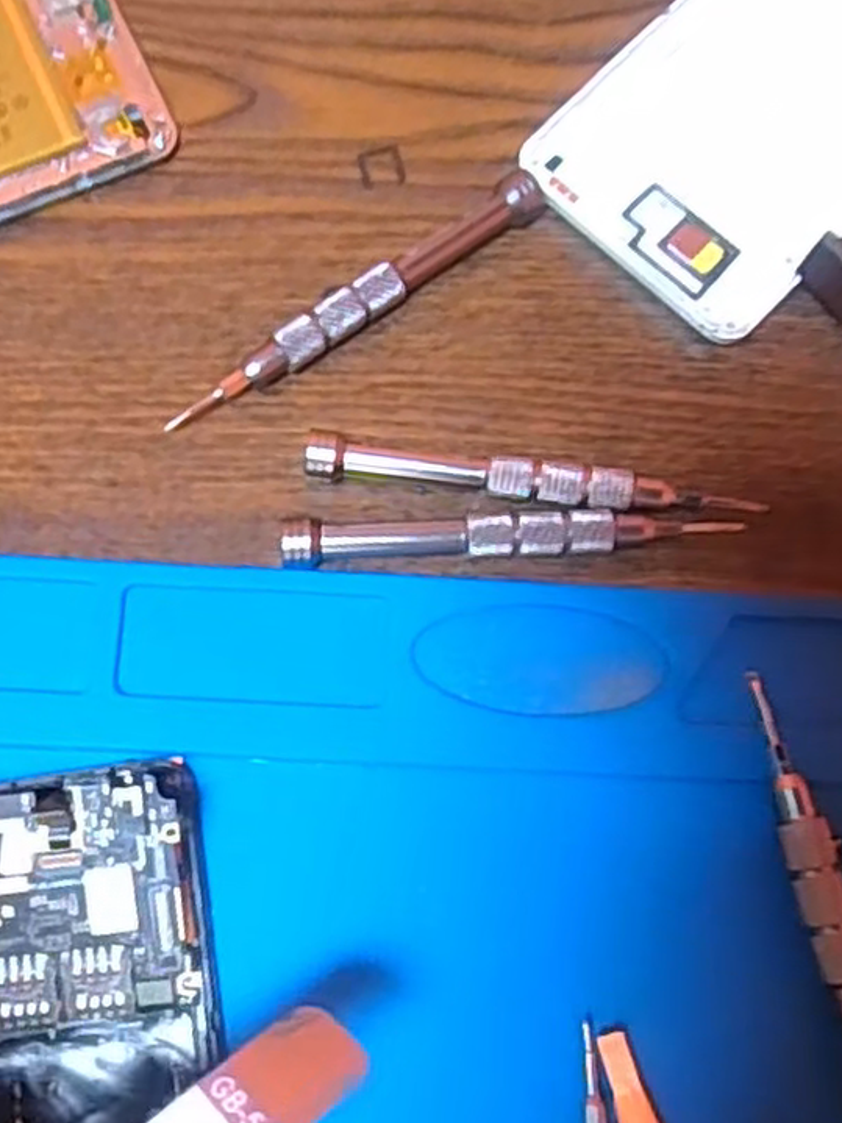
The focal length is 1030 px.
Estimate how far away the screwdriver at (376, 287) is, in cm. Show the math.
Opposite edges: (163, 432), (537, 188)
Physical span across the view ≈ 10.6 cm
Apparent span = √((537 − 163)² + (432 − 188)²) = 447 px
Depth = focal length × physical span ÷ apparent span = 1030 × 10.6 ÷ 447 = 24.4 cm
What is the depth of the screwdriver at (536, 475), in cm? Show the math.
Opposite edges: (304, 455), (765, 507)
Physical span across the view ≈ 10.6 cm
Apparent span = √((765 − 304)² + (507 − 455)²) = 464 px
Depth = focal length × physical span ÷ apparent span = 1030 × 10.6 ÷ 464 = 23.5 cm
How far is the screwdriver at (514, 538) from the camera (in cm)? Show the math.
Opposite edges: (280, 543), (745, 527)
Physical span across the view ≈ 10.5 cm
Apparent span = √((745 − 280)² + (543 − 527)²) = 465 px
Depth = focal length × physical span ÷ apparent span = 1030 × 10.5 ÷ 465 = 23.3 cm
